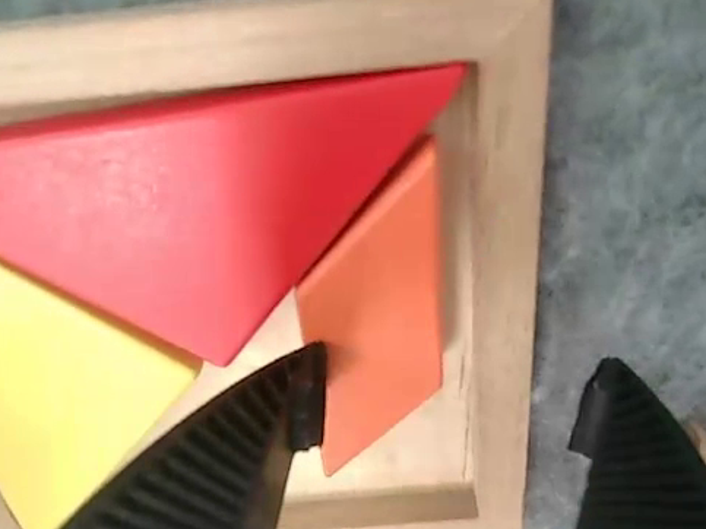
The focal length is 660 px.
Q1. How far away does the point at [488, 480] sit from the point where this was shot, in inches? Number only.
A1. 5.7

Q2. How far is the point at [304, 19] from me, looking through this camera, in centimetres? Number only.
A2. 9.4

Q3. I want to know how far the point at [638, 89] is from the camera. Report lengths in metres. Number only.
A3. 0.104

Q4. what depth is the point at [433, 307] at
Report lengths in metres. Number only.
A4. 0.122

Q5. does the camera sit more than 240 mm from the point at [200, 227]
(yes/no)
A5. no

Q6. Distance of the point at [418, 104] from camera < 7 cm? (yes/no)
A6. no

